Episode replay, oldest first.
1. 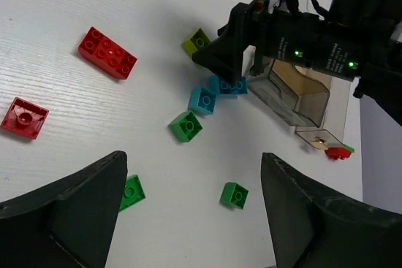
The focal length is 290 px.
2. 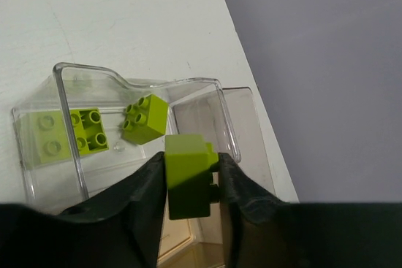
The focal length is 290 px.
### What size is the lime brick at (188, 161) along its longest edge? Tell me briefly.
Estimated 0.041 m.

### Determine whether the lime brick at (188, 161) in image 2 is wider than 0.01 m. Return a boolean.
true

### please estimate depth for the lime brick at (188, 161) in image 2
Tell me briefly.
About 0.125 m from the camera.

